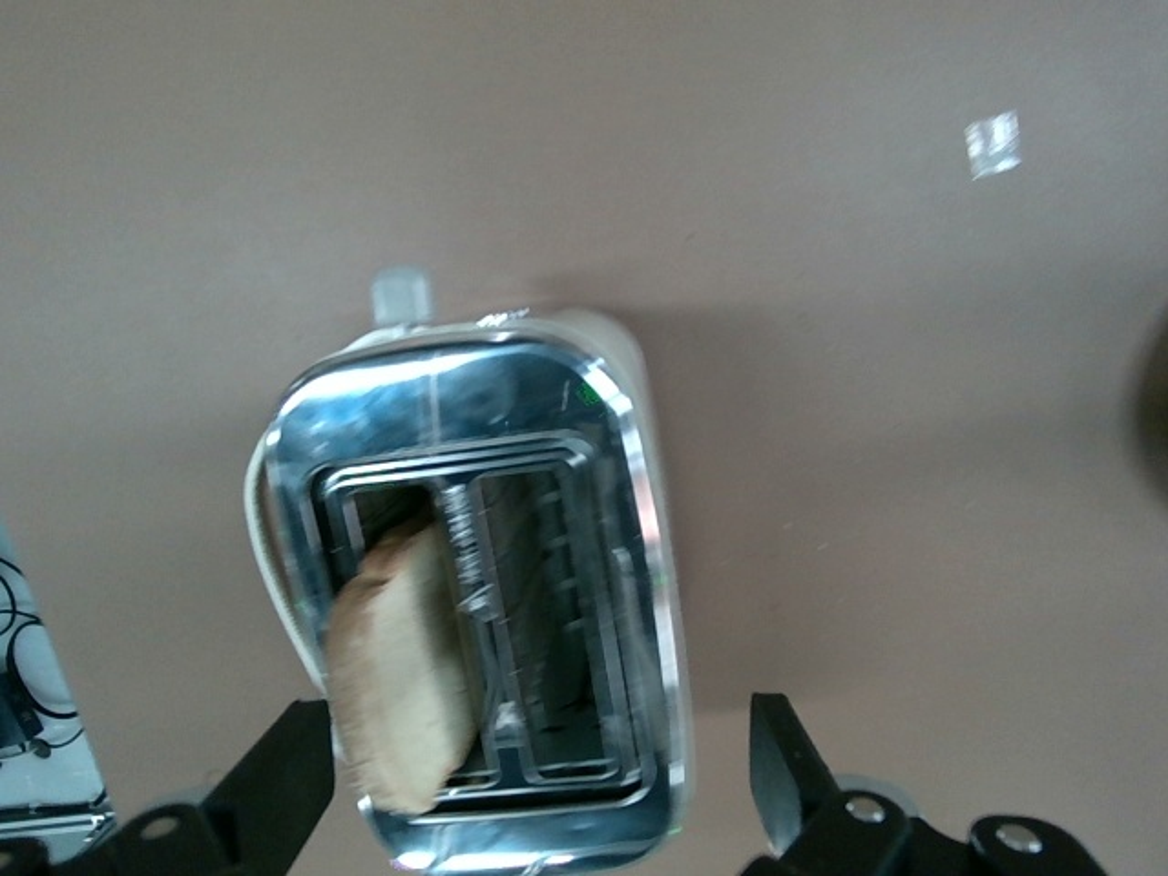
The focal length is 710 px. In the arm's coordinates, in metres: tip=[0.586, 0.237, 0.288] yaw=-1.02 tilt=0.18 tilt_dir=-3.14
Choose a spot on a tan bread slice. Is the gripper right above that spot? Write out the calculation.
Tan bread slice: pixel (398, 698)
Where the gripper would land: (589, 537)
Offset right in the image ≈ -0.070 m
Offset up in the image ≈ -0.053 m
Image right, in the arm's axes = (cos(yaw), sin(yaw)) = (cos(-1.02), sin(-1.02)) = (0.523, -0.852)
Image up, in the arm's axes = (-sin(yaw), cos(yaw)) = (0.852, 0.523)
Move = offset right × image right + offset up × image up = -0.070 × (0.523, -0.852) + (-0.053) × (0.852, 0.523) = (-0.082, 0.032) m
Goal = tip + move = (0.586, 0.237) + (-0.082, 0.032) = (0.504, 0.269) m
Distance to move = √((-0.082)² + 0.032²) = 0.088 m
Lined up (within 0.02 m)? 0.088 ≥ 0.02, so no
